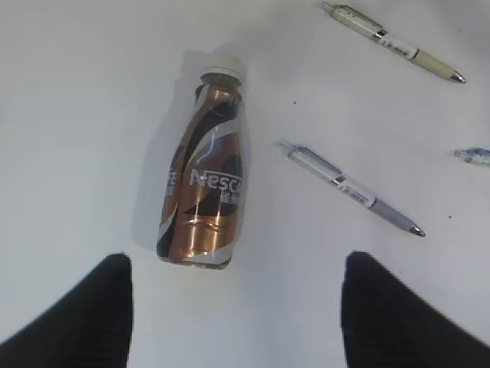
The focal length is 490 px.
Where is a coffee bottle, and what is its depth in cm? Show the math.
Location: (206, 177)
Edges: (193, 263), (228, 57)
Size in pixels = √((228 − 193)² + (263 − 57)²) = 209 px
True size ≈ 16.3 cm
Depth = focal length × true size ÷ size in pixels = 490 × 16.3 ÷ 209 = 38.2 cm
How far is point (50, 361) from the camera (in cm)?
7.3
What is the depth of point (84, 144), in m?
0.395
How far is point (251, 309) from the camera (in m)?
0.402
